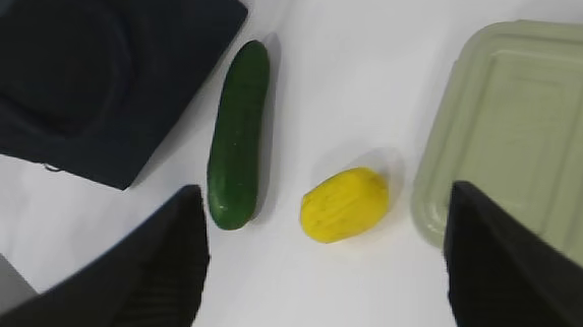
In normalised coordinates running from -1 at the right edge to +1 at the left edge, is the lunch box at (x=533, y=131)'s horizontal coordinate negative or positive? negative
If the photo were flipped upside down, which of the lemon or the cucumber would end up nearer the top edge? the lemon
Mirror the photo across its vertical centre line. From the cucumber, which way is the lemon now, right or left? left
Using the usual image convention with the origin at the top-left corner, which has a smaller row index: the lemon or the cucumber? the cucumber
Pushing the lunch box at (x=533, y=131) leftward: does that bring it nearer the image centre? yes
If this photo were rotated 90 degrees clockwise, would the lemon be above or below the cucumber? below
